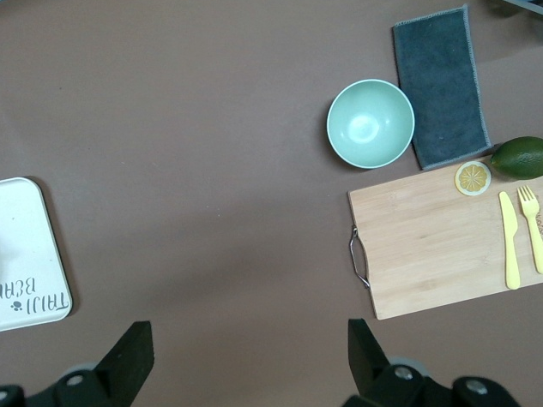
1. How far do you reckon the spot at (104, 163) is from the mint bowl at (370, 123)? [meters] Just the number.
0.456
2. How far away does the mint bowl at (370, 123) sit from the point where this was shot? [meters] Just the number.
0.547
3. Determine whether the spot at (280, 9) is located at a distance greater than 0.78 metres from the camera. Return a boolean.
false
